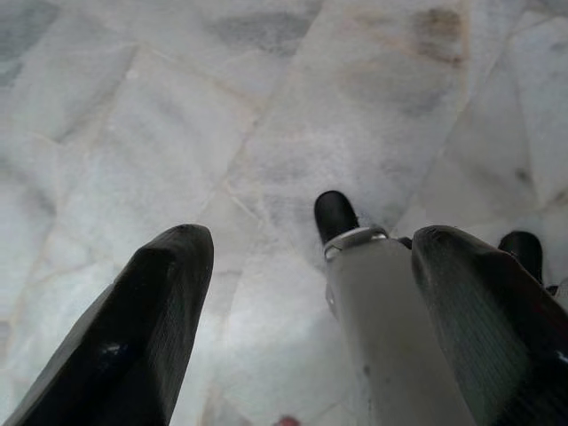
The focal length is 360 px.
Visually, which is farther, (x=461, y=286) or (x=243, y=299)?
(x=243, y=299)

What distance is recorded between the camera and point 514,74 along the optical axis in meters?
0.624

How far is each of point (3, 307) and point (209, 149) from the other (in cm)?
51.6

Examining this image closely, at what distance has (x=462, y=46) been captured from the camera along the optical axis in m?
0.632

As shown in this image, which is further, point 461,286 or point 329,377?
point 329,377

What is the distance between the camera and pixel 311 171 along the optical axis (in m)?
0.639

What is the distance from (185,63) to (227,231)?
0.326m

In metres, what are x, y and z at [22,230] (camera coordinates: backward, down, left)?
(-0.699, 0.036, 0.518)

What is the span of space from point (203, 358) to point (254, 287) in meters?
0.164

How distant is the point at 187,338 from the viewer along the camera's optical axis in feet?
0.257

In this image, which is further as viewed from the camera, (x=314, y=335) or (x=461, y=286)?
(x=314, y=335)

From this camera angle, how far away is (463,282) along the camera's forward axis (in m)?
0.074

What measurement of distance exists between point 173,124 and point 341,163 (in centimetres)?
31.9

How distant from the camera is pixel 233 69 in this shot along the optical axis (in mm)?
659

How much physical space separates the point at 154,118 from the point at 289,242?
1.131 ft

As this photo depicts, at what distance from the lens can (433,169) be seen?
626 millimetres

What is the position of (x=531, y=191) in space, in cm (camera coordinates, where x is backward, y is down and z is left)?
(-61.6, -3.6, -42.4)

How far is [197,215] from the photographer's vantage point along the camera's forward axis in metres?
0.653

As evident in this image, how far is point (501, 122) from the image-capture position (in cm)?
62.2

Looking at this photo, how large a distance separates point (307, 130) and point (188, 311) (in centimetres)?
59.3

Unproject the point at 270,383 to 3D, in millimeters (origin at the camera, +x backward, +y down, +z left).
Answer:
(-646, 312, 29)
